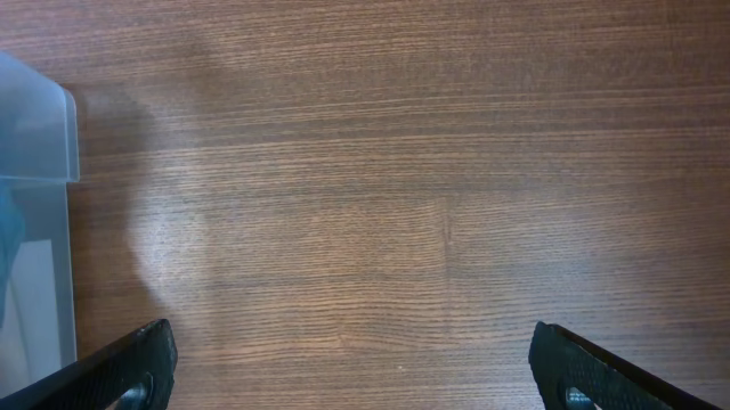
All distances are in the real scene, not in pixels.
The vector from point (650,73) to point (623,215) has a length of 10.3 cm.
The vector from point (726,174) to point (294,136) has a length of 30.0 cm.
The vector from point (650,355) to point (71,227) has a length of 41.0 cm.
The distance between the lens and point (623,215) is 25.3 cm.
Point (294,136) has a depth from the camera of 25.9 cm.
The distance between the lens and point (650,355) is 24.9 cm.
